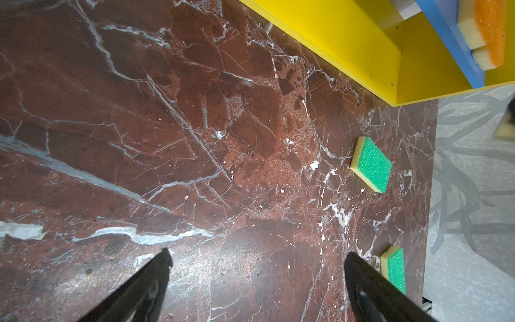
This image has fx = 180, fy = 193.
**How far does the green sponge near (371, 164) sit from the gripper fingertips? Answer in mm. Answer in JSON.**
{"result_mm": 356}

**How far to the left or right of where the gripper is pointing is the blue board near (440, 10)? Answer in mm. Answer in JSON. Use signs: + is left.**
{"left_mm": -209}

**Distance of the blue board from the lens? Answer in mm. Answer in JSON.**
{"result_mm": 203}

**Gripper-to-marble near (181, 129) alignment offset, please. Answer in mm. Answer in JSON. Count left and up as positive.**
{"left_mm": 82, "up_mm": 27}

